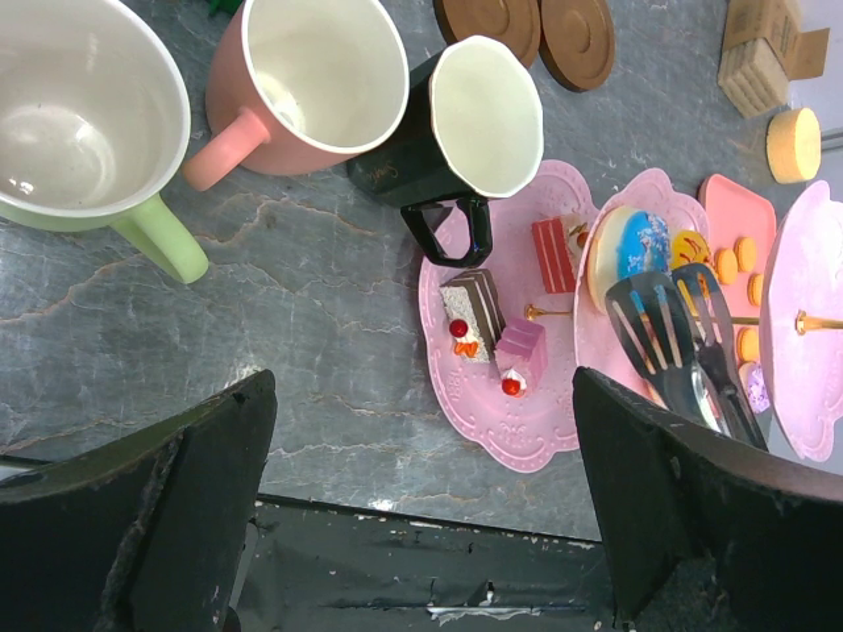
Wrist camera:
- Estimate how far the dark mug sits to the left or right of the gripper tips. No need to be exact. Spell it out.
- Right twenty-seven millimetres
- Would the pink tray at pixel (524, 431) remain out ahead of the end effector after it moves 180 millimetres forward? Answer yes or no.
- No
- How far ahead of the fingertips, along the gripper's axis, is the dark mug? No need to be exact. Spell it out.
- Two hundred thirteen millimetres
